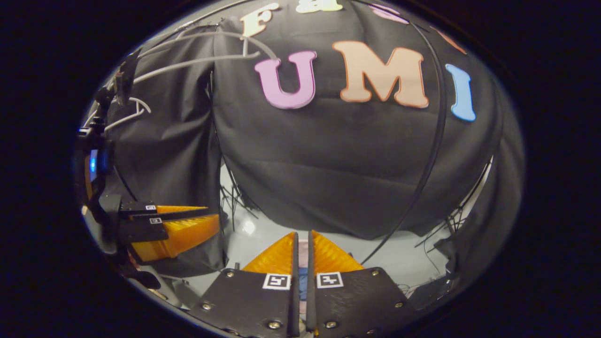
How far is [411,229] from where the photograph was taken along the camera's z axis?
32.77 inches

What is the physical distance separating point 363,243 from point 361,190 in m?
0.647

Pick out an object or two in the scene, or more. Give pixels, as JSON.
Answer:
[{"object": "bare white hanger", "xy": [127, 119]}]

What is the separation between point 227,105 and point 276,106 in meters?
0.316

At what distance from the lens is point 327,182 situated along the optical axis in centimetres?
71.0

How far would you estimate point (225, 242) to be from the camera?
0.987 metres

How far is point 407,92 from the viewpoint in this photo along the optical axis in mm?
360

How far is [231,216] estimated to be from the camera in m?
1.114

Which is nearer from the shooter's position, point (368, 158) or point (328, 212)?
point (368, 158)

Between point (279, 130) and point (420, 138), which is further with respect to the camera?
point (279, 130)

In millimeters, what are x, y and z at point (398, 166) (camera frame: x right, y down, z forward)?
(417, -32, 543)

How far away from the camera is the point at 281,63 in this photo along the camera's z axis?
468 mm

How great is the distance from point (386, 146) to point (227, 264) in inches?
53.00

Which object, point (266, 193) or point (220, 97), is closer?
point (220, 97)

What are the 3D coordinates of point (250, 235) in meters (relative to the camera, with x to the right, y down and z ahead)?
(-0.402, 0.563, 1.050)

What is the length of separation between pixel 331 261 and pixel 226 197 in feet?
3.787

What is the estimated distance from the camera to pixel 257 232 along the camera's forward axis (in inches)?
42.16

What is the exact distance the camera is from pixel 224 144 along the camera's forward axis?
790 millimetres
